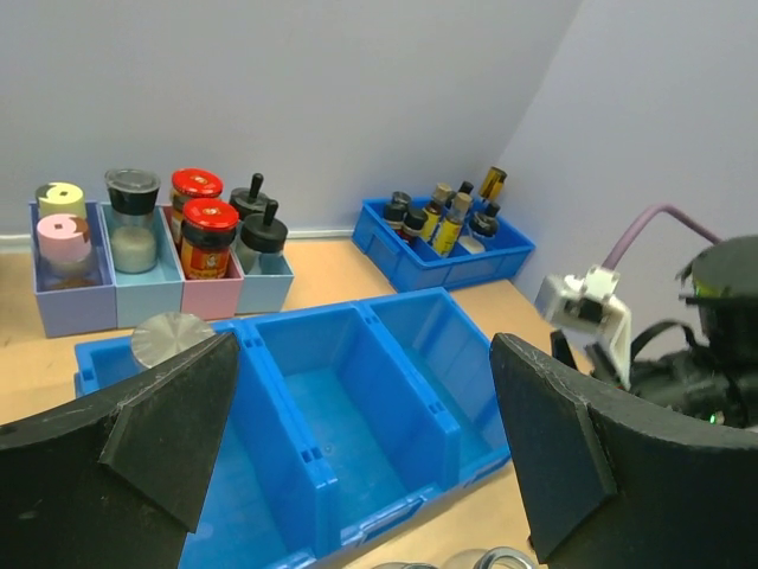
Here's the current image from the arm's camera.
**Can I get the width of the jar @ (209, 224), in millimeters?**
59 mm

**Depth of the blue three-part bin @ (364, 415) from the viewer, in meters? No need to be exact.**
0.57 m

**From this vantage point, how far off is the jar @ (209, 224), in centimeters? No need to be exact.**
55 cm

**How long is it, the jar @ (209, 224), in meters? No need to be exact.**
0.10 m

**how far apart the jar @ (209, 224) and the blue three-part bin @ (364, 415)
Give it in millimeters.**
297 mm

